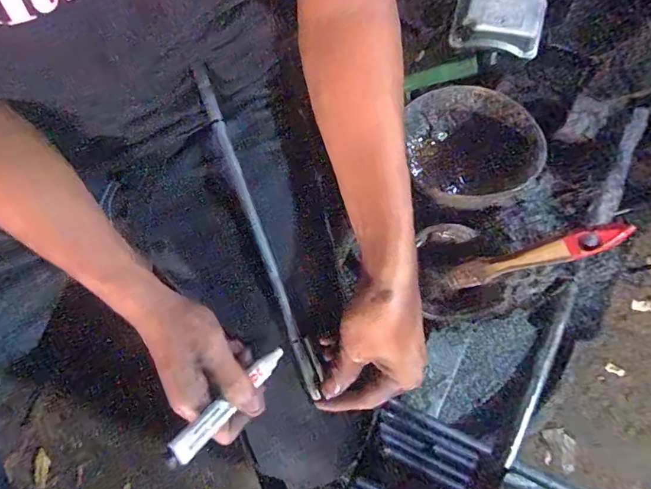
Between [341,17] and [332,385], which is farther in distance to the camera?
[332,385]

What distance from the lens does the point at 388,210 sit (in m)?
0.343

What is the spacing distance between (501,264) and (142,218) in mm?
320

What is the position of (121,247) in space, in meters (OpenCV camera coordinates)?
(-0.173, 0.003, 0.342)

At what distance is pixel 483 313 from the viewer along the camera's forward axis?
0.411m

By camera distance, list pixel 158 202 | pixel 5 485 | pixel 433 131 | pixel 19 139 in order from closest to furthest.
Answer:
pixel 19 139, pixel 158 202, pixel 433 131, pixel 5 485

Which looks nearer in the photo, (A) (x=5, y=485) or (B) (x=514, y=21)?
(B) (x=514, y=21)

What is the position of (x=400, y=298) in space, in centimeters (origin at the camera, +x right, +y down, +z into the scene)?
(5.4, 4.0, 33.5)

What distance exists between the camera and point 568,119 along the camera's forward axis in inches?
16.63

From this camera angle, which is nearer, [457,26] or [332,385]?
[332,385]

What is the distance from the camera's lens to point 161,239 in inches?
15.61

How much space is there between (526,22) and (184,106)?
351 millimetres

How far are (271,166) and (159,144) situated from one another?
0.343 ft

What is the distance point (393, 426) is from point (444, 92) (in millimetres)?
323

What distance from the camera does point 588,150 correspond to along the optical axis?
0.410 meters

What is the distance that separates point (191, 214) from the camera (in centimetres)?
39.5

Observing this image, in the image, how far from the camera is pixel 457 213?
411 mm

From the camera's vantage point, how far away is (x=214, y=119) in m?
0.360

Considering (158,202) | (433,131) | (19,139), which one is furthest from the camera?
(433,131)

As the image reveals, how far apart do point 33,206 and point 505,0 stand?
493 mm

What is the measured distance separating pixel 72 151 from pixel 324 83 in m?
0.225

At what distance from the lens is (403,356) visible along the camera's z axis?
34.9 cm

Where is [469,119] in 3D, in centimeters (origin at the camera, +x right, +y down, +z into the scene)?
(13.6, -12.1, 44.0)
